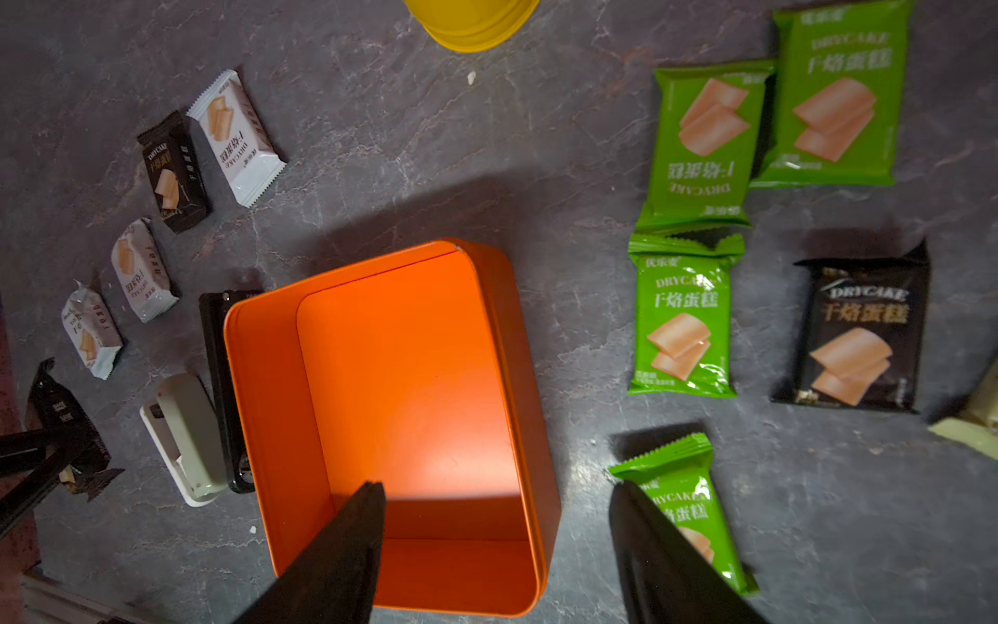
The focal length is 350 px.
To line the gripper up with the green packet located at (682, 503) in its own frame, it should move 4.0 inches to the right and 3.3 inches down.
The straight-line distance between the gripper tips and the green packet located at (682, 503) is 5.7 inches.
